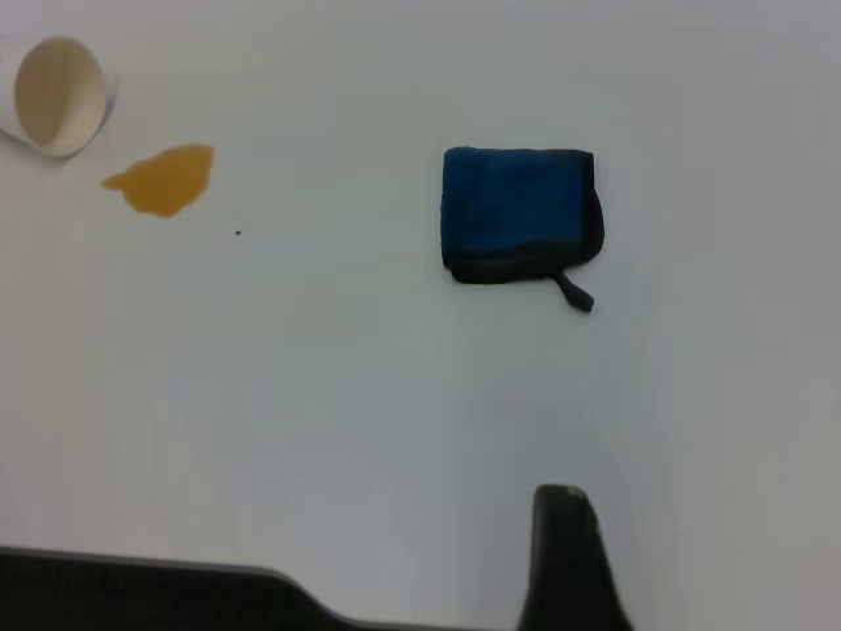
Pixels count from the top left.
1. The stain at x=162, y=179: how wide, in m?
My estimate is 0.072 m.
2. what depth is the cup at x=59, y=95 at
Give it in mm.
Roughly 634 mm from the viewpoint.
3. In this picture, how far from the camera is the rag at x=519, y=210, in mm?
It's about 578 mm away.
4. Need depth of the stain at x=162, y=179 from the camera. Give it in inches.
It's 24.5 in away.
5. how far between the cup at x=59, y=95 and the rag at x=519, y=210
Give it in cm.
37.2 cm or so.
